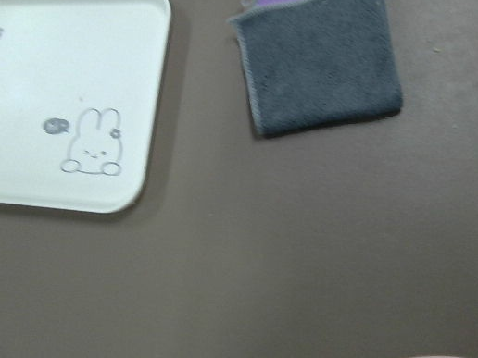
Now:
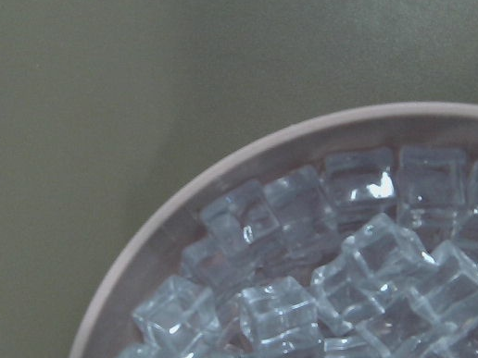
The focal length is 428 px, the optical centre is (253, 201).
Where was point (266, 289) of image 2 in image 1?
out of view
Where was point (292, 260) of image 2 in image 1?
out of view
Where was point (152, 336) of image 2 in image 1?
out of view
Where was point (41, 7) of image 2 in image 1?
[177, 264]
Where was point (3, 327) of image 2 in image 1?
out of view
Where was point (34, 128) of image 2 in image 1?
[177, 342]
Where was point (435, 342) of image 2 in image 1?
out of view
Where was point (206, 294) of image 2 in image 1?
out of view
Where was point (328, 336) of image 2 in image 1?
out of view
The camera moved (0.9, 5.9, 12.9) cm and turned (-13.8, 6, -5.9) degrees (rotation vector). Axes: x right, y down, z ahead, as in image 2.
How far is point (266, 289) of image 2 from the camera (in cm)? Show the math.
In image 1: out of view, so can't triangulate
Depth by eye ≈ 18.2 cm
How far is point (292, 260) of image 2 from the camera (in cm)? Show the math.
In image 1: out of view, so can't triangulate
Depth by eye ≈ 18.4 cm
